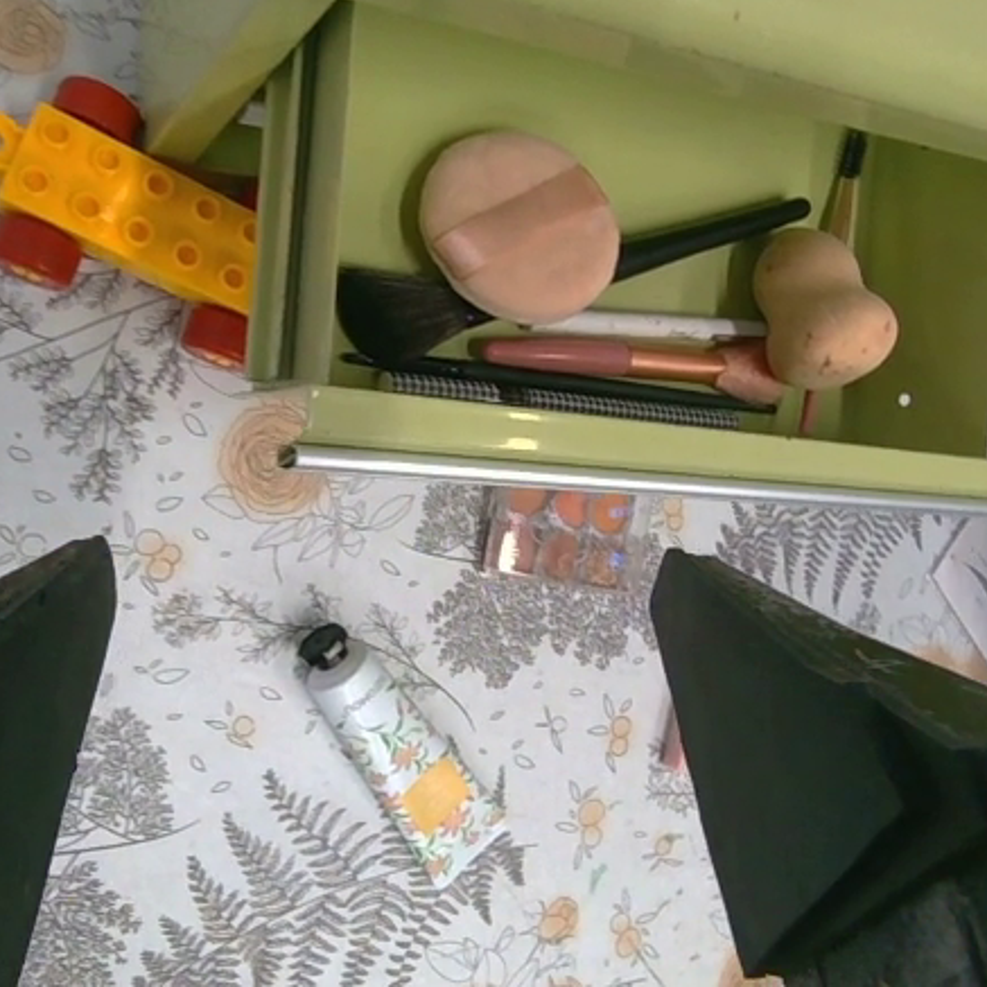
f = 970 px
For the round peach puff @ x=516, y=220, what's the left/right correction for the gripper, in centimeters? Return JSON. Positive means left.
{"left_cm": -3.4}
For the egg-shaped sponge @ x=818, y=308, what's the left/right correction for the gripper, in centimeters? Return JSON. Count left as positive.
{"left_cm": -13.2}
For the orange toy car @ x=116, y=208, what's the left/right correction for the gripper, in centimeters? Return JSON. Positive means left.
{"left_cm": 8.2}
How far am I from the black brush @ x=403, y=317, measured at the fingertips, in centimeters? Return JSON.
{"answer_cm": 12.7}
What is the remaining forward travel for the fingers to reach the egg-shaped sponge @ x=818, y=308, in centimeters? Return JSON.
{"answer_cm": 14.6}
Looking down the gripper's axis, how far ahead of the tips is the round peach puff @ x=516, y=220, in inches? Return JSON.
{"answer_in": 5.5}
